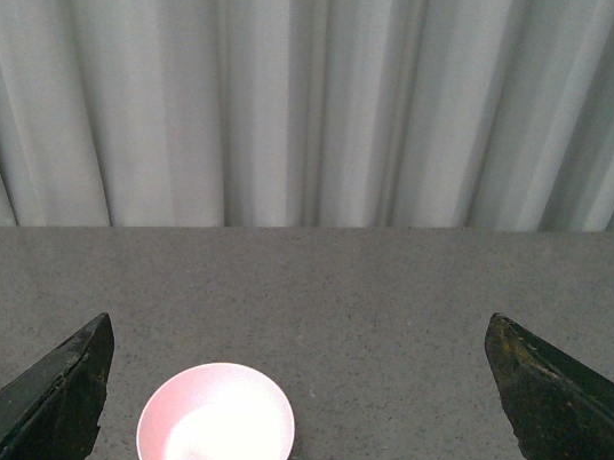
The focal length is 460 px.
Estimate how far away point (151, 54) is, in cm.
54.6
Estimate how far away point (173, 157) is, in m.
0.618
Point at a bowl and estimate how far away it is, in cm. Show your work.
Pixel: (216, 427)
Edges: (137, 427), (295, 427)
Size in the image = 295 - 137 = 158 px
Physical size ≈ 12.5 cm
Depth = focal length × physical size / size in the image = 460 × 12.5 / 158 = 36.4 cm
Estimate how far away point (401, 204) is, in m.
0.725
